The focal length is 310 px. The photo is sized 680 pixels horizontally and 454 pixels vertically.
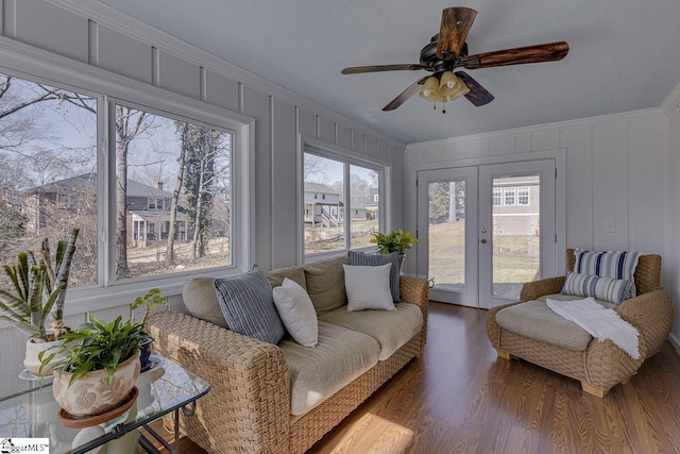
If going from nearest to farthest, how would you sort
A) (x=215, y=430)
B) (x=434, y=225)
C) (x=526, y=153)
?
(x=215, y=430) < (x=526, y=153) < (x=434, y=225)

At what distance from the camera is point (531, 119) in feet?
11.6

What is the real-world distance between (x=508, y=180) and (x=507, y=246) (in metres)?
0.83

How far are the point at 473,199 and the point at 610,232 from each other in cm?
145

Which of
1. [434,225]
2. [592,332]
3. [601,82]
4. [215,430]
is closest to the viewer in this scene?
[215,430]

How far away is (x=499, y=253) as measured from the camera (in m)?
4.01

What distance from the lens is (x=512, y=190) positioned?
393 cm

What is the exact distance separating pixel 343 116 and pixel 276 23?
5.42 feet

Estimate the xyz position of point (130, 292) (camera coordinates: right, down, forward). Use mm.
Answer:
(-1241, 390, 1862)

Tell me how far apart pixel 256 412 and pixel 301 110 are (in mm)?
2471

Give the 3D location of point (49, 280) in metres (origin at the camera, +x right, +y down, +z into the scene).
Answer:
(-1.22, 0.22, 1.32)

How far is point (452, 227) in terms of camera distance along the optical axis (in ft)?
14.3

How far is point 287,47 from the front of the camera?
2.07 metres

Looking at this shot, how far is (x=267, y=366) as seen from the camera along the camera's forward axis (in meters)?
1.39

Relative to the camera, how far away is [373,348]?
202 cm

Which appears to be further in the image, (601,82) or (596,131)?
(596,131)

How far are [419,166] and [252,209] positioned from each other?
2889 mm

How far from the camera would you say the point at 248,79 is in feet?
8.02

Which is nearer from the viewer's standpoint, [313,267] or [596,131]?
[313,267]

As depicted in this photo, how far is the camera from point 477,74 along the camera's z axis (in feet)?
7.88

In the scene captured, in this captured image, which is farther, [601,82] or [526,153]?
[526,153]

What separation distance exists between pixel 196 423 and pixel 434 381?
1641 millimetres

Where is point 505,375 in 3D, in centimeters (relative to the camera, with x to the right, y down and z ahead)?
(129, 116, 246)
